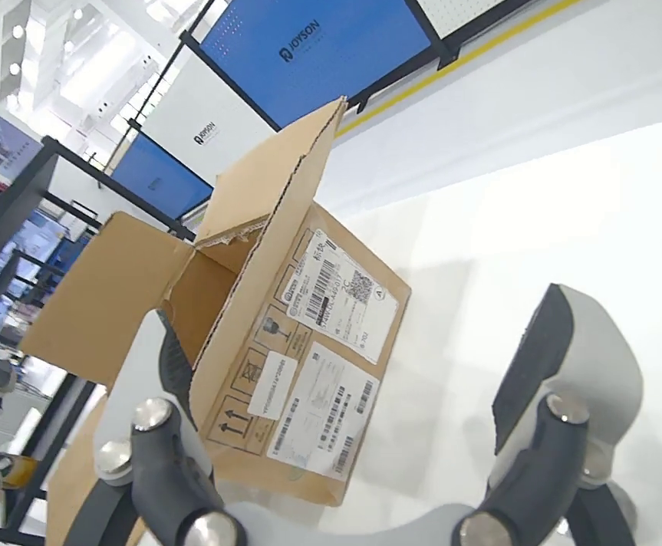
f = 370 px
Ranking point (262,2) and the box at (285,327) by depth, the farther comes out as point (262,2).
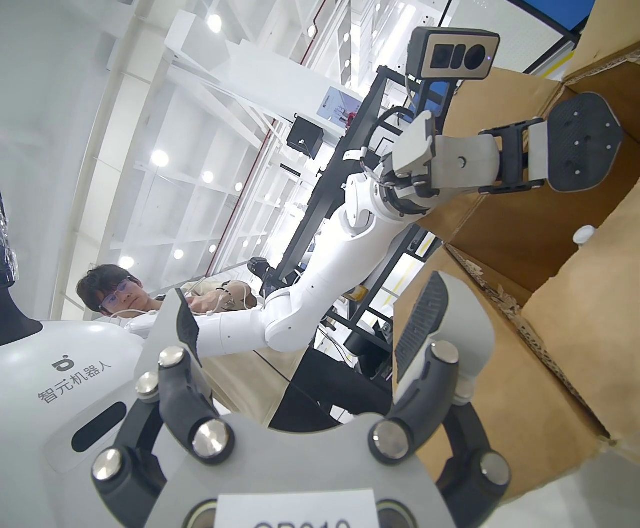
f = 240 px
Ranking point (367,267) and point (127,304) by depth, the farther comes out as point (127,304).
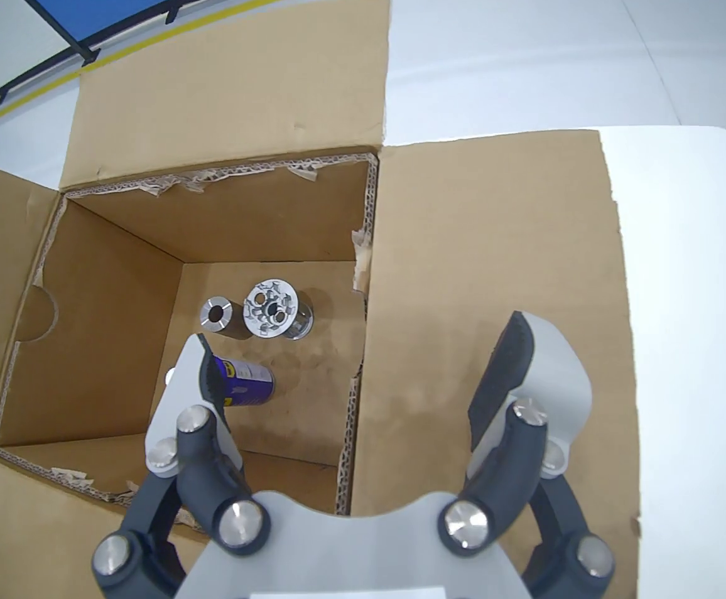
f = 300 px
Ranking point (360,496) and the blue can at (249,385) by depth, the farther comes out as the blue can at (249,385).
